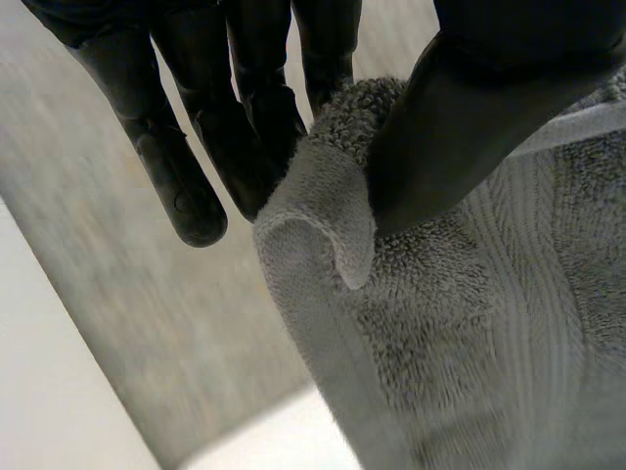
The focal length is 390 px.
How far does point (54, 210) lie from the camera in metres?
0.540

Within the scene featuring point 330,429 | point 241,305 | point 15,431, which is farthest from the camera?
point 241,305

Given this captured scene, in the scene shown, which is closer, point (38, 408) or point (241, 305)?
point (38, 408)

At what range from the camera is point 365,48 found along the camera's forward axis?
62.5cm

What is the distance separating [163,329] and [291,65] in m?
0.449

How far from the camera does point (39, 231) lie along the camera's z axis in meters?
0.537

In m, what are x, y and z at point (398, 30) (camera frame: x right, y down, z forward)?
(0.141, -0.346, 0.636)

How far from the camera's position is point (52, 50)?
0.534 meters

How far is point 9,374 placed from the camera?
1.311 ft

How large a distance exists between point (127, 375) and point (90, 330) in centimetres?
8.5

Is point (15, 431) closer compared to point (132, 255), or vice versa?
point (15, 431)

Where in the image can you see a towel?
(469, 334)

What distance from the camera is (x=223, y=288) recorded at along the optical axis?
1.930ft

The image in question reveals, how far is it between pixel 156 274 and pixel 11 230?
19.5 centimetres

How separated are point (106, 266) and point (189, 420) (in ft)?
0.863

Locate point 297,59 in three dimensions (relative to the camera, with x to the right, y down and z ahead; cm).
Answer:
(-2.5, -27.9, 59.7)

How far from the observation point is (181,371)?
0.579 m

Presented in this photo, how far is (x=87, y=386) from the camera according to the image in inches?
19.65
